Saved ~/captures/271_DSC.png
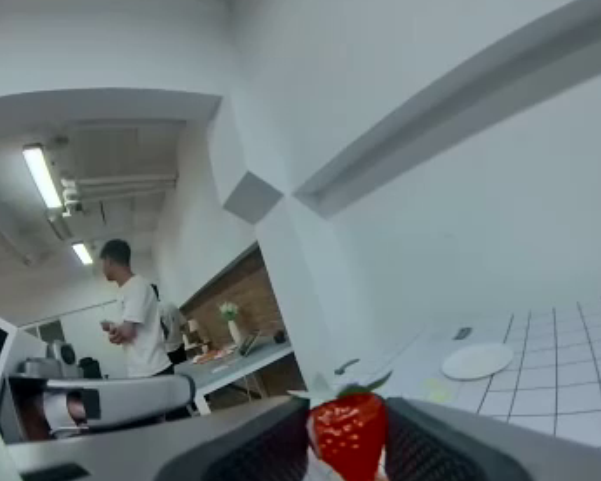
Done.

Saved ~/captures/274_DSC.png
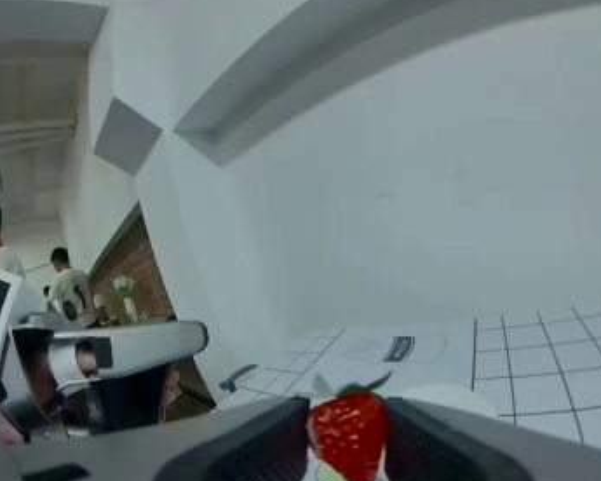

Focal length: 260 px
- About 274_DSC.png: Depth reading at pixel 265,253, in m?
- It's 0.90m away.
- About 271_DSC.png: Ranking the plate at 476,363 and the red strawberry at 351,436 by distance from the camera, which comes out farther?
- The plate, by depth.
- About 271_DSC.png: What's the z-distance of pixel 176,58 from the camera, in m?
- Around 1.34m.
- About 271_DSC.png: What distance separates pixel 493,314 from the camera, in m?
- 0.70m.
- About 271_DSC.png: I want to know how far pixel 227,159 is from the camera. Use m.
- I'd say 1.36m.
